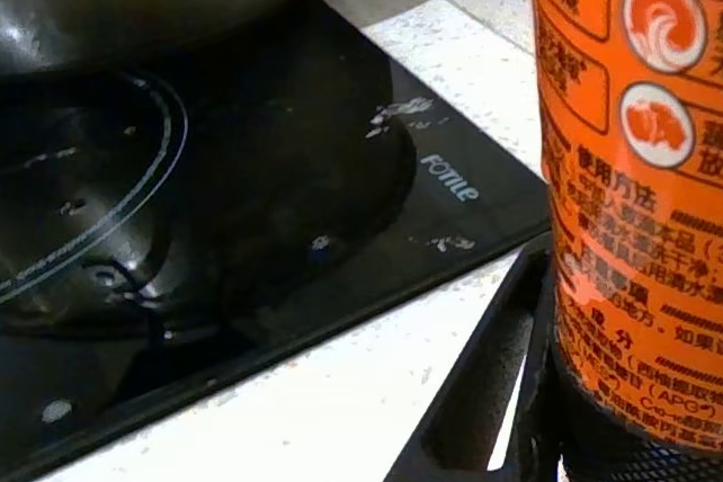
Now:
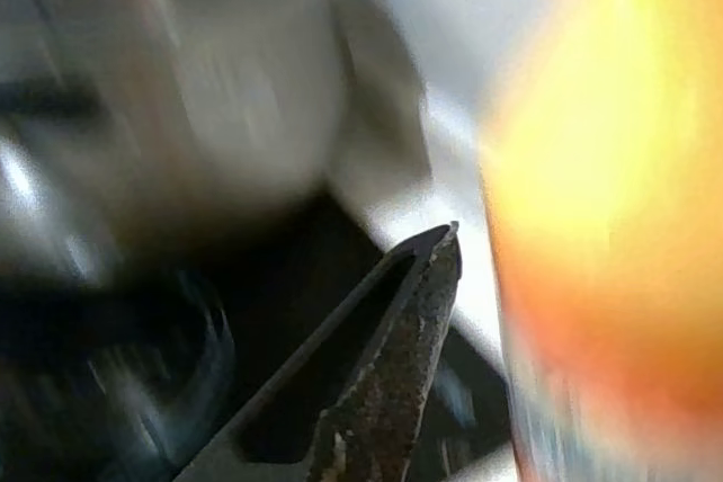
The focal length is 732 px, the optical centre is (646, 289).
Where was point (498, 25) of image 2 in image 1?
out of view
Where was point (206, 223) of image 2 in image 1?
[161, 2]
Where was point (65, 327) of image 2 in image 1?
out of view
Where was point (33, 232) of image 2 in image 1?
out of view
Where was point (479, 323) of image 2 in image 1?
[492, 119]
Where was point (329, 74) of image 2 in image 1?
out of view
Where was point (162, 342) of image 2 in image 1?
[112, 138]
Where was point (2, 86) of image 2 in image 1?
out of view
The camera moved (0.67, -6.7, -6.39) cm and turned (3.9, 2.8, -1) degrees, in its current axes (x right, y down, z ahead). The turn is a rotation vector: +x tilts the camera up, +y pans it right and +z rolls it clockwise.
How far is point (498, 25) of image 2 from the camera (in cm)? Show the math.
Same point in image 1: out of view, so can't triangulate
Estimated depth ≈ 35.2 cm
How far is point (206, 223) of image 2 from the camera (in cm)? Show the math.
Same point in image 1: (161, 2)
Lens distortion: small
Without the rotation = (161, 2) rotated by (-3.9, -2.8, 1) degrees = (126, 41)
Disparity in y = 41 - 223 = -182 px
Pixels from centre = 41 - 289 = -248 px
Depth = (focal length · move down - pixels from centre · move ahead) / disparity = (732 · (-6.7) - (-248) · (-6.39)) / (-182) = (-4904.4 - 1584.72) / (-182) = -6489.12 / (-182) = 35.7 cm
